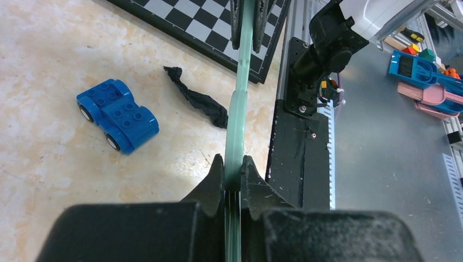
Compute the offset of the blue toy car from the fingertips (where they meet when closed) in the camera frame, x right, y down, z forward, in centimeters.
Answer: (-12.5, -2.9, 12.5)
